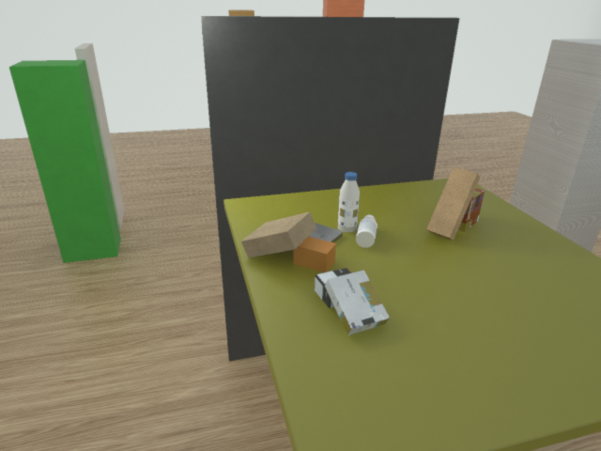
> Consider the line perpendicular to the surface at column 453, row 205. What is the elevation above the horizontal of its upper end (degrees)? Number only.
35
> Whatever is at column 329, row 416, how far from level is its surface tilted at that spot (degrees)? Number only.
0
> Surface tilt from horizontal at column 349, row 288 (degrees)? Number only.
25
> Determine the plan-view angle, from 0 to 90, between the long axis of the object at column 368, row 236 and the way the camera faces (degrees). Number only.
13
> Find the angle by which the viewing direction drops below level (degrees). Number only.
27
